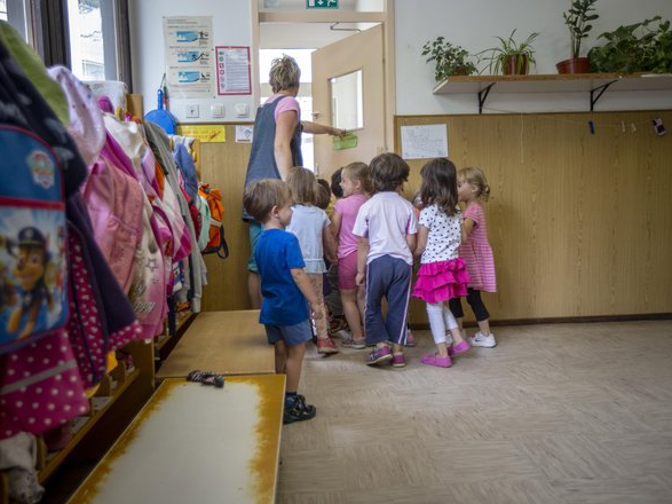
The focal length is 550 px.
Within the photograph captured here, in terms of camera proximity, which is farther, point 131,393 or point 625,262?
point 625,262

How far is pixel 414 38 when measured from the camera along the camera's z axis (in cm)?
375

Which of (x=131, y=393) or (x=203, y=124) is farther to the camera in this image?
(x=203, y=124)

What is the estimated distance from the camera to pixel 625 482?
68.0 inches

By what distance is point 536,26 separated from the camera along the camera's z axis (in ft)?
12.4

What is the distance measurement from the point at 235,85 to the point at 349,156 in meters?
1.02

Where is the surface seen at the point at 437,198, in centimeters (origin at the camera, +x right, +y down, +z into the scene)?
(55, -29, 298)

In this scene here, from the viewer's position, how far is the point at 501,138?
3823 mm

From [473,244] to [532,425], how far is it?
1504 mm

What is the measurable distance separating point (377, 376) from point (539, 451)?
39.7 inches

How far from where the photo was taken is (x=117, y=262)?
3.60 ft

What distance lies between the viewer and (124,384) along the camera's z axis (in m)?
1.67

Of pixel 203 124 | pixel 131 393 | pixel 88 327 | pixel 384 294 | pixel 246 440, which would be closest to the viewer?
pixel 88 327

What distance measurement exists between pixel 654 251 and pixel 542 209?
885 mm

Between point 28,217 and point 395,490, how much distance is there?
1422 millimetres

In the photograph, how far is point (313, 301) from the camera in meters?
2.12

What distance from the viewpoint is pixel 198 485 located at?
1.13 m

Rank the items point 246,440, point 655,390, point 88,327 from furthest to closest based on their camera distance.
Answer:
point 655,390
point 246,440
point 88,327

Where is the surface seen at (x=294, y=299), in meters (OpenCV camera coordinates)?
(-0.16, 0.19, 2.16)

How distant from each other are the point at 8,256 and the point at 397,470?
1528 mm

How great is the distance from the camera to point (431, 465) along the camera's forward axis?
186 cm

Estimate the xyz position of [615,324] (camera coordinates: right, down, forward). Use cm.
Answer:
(194, 51, 387)

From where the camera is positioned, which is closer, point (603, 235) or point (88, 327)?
point (88, 327)
